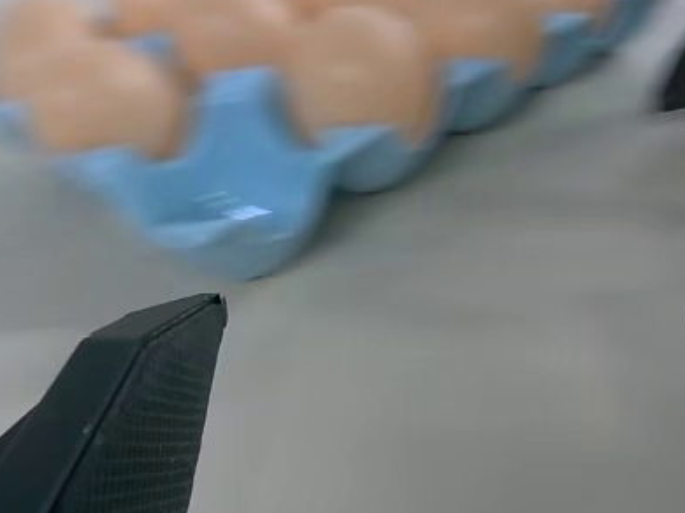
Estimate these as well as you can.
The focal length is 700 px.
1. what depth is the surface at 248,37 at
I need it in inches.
8.2
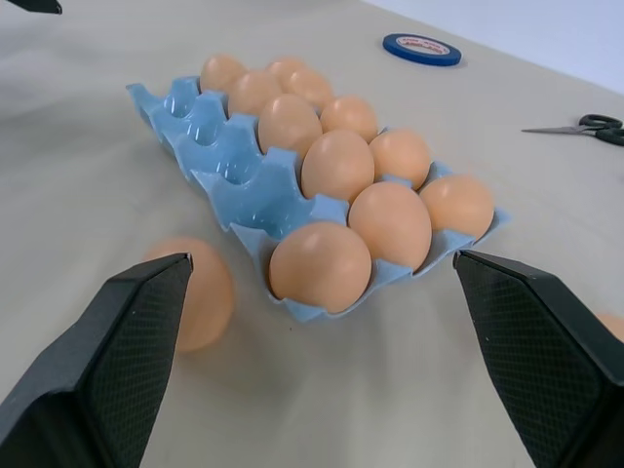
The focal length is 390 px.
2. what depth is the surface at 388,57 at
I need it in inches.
20.5
